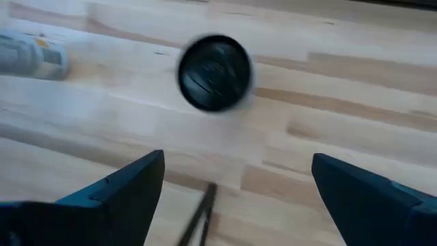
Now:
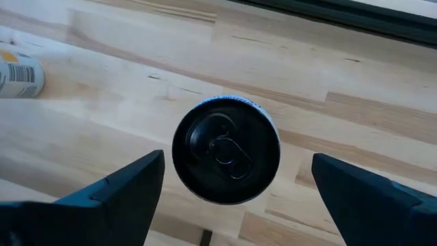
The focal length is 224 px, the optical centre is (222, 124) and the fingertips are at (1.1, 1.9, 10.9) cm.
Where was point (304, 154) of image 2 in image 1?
[292, 108]
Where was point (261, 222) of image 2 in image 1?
[260, 173]
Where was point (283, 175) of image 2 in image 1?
[275, 129]
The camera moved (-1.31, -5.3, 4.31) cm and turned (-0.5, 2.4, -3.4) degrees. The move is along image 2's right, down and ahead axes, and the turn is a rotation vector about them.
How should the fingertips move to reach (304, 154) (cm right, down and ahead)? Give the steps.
Match in image 1: (292, 108)
Lens distortion: small
Without the rotation = (292, 108) rotated by (0.5, -2.4, 3.4) degrees = (283, 110)
Parallax in y = 110 − 154 = -44 px
Pixels from centre = 110 − 124 = -14 px
Depth = (focal length × move down − pixels from centre × move ahead) ÷ parallax = (224 × (-5.3) − (-14) × 4.31) ÷ (-44) = (-1187.2 − (-60.34)) ÷ (-44) = -1126.86 ÷ (-44) = 25.6 cm
Right of the camera = (x − centre x) × depth ÷ focal length = (304 − 222) × 25.6 ÷ 224 = 9.4 cm
Down from the camera = (y − centre y) × depth ÷ focal length = (154 − 124) × 25.6 ÷ 224 = 3.4 cm
From the fingertips = (right, down, depth) − fingertips = (9.4, 3.4, 25.6) − (1.1, 1.9, 10.9) = (8.3, 1.5, 14.7) cm
Between the fingers? no
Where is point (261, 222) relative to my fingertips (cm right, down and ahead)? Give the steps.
Match in image 1: (260, 173)
Lens distortion: small
Without the rotation = (260, 173) rotated by (0.5, -2.4, 3.4) degrees = (247, 173)
Parallax in y = 173 − 222 = -49 px
Pixels from centre = 173 − 124 = 49 px
Depth = (focal length × move down − pixels from centre × move ahead) ÷ parallax = (224 × (-5.3) − 49 × 4.31) ÷ (-49) = (-1187.2 − 211.19) ÷ (-49) = -1398.39 ÷ (-49) = 28.5 cm
Right of the camera = (x − centre x) × depth ÷ focal length = (261 − 222) × 28.5 ÷ 224 = 5.0 cm
Down from the camera = (y − centre y) × depth ÷ focal length = (222 − 124) × 28.5 ÷ 224 = 12.5 cm
From the fingertips = (right, down, depth) − fingertips = (5.0, 12.5, 28.5) − (1.1, 1.9, 10.9) = (3.9, 10.6, 17.6) cm
Between the fingers? no
